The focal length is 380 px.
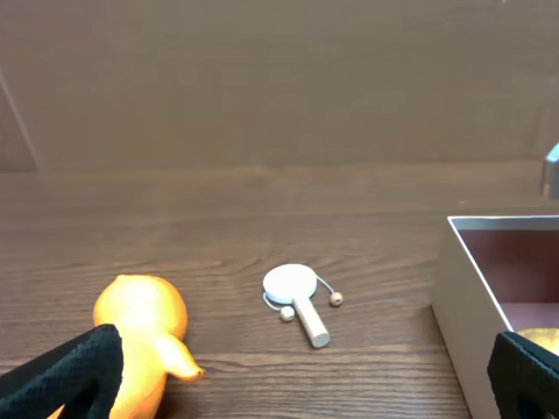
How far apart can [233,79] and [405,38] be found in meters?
0.251

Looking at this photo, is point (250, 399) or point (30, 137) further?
point (30, 137)

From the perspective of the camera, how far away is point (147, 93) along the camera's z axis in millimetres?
573

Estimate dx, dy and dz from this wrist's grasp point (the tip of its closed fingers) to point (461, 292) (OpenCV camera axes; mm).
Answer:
(122, 25, 163)

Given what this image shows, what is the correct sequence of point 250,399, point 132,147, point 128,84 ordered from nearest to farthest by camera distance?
point 250,399 → point 128,84 → point 132,147

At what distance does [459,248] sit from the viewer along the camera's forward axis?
26.2cm

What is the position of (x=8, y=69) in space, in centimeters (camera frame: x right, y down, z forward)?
(-38.3, -20.0, 56.7)

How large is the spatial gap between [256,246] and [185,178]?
22.3 centimetres

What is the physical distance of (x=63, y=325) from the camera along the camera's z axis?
13.39 inches

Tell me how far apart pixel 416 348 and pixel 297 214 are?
232 millimetres

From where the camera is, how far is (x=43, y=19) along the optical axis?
1.735 ft

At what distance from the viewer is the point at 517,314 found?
1.000 ft

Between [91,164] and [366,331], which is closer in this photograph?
[366,331]

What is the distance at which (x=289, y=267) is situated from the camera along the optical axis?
37.1 centimetres

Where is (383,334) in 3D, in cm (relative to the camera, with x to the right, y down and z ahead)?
(8.6, 10.3, 30.3)

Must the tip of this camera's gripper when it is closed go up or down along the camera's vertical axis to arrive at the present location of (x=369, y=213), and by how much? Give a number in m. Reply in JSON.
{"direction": "up", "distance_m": 0.029}

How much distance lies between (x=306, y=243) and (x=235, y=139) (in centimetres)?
25.4

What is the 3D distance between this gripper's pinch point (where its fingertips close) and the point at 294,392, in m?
0.195

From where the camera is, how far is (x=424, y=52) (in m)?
0.521

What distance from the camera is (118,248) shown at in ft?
1.440

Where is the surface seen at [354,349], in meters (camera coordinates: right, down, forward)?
(0.060, 0.111, 0.293)

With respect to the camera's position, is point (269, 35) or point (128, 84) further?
point (128, 84)

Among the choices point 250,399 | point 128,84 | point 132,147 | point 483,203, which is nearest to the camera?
point 250,399

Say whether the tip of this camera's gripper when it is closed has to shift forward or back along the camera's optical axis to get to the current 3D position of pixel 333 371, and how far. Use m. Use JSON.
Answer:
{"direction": "forward", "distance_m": 0.182}

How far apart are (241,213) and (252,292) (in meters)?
0.152

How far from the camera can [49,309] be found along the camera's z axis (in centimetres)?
35.9

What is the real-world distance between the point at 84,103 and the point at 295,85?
1.036 feet
